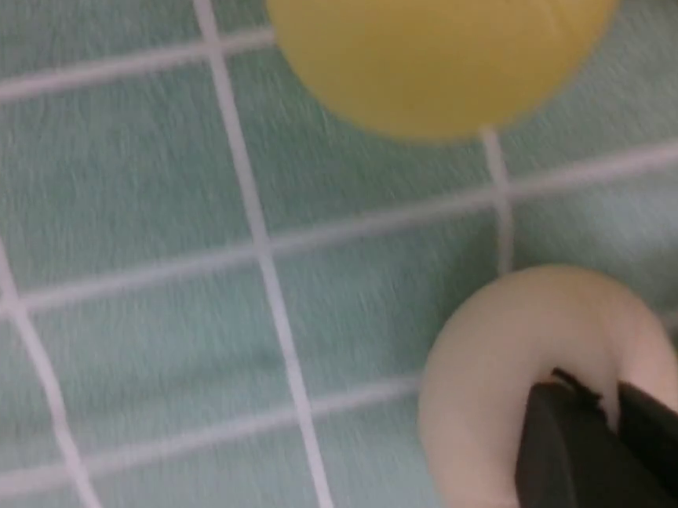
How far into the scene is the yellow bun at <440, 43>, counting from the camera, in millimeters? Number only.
106
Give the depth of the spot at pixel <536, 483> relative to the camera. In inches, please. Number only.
4.2
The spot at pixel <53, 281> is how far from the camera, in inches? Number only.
5.4
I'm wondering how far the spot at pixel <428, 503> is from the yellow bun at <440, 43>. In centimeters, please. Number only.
10.5
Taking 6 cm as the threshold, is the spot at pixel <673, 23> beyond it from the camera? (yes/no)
yes
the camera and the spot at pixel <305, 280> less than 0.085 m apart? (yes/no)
no
